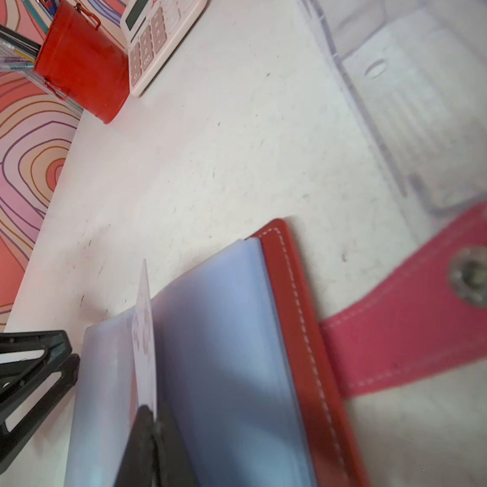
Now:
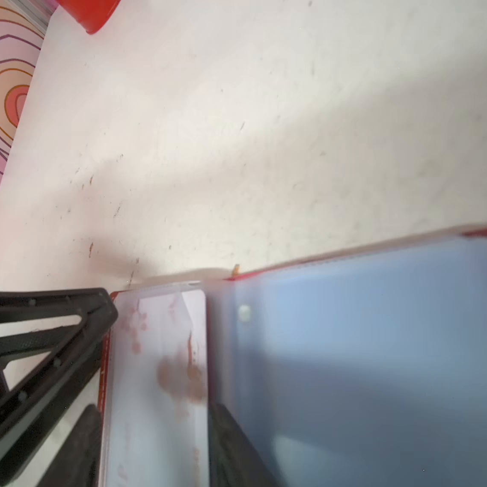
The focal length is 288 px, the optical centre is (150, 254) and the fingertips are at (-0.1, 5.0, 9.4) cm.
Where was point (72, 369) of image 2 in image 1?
[34, 385]
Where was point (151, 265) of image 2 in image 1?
[113, 314]
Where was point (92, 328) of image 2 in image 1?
[52, 359]
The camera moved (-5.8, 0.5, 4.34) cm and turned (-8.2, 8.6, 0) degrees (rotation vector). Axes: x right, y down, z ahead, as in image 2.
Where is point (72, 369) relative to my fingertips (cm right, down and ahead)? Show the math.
Match in image 1: (34, 385)
Lens distortion: small
With the camera's turn undone = (34, 385) rotated by (8.2, -8.6, 0) degrees = (-12, 346)
Disparity in x = -12 − 72 = -84 px
Pixels from centre = -12 − 150 = -162 px
Depth = (focal length × move right − pixels from centre × move ahead) ÷ disparity = (288 × (-5.8) − (-162) × 4.34) ÷ (-84) = (-1670.4 − (-703.08)) ÷ (-84) = -967.32 ÷ (-84) = 11.5 cm
Right of the camera ≈ -3.1 cm
Down from the camera ≈ 4.3 cm
From the fingertips = (right, down, depth) − fingertips = (-3.1, 4.3, 11.5) − (-0.1, 5.0, 9.4) = (-3.0, -0.7, 2.1) cm
Is that point where the fingertips would close? no
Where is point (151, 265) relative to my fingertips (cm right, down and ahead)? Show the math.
Match in image 1: (113, 314)
Lens distortion: small
With the camera's turn undone = (113, 314) rotated by (8.2, -8.6, 0) degrees = (69, 273)
Disparity in x = 69 − 151 = -82 px
Pixels from centre = 69 − 150 = -81 px
Depth = (focal length × move right − pixels from centre × move ahead) ÷ disparity = (288 × (-5.8) − (-81) × 4.34) ÷ (-82) = (-1670.4 − (-351.54)) ÷ (-82) = -1318.86 ÷ (-82) = 16.1 cm
Right of the camera = (x − centre x) × depth ÷ focal length = (151 − 150) × 16.1 ÷ 288 = 0.1 cm
Down from the camera = (y − centre y) × depth ÷ focal length = (265 − 254) × 16.1 ÷ 288 = 0.6 cm
From the fingertips = (right, down, depth) − fingertips = (0.1, 0.6, 16.1) − (-0.1, 5.0, 9.4) = (0.2, -4.4, 6.7) cm
Is that point where the fingertips would close? no
